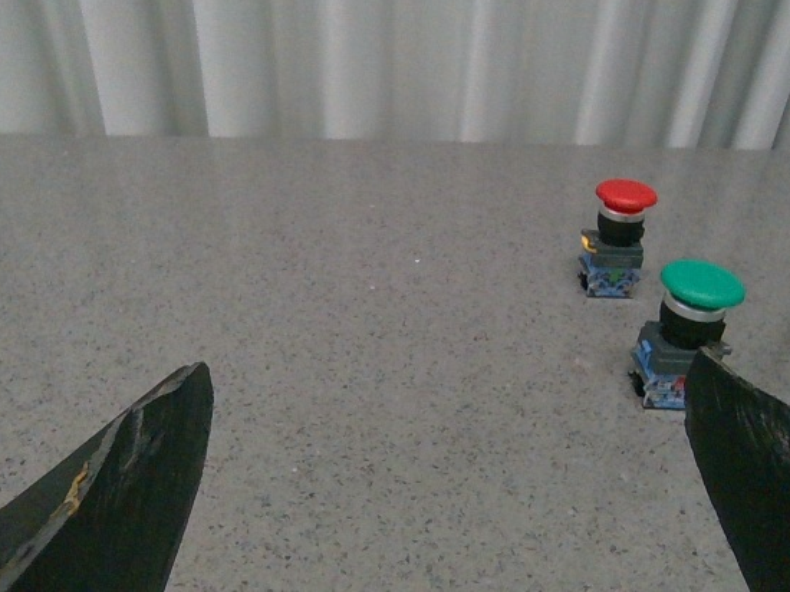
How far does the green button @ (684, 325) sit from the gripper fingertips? 23.0 cm away.
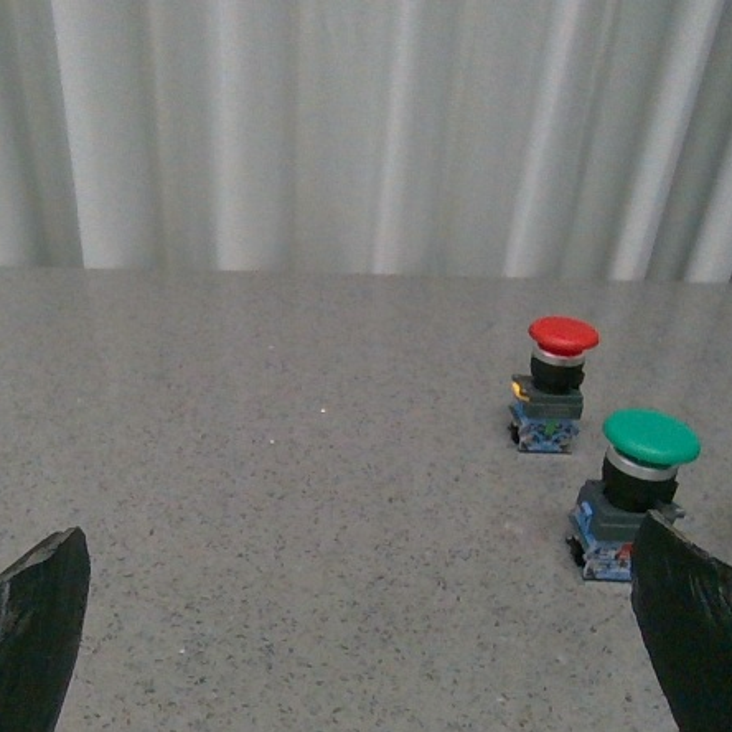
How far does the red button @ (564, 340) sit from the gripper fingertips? 29.8 cm away.
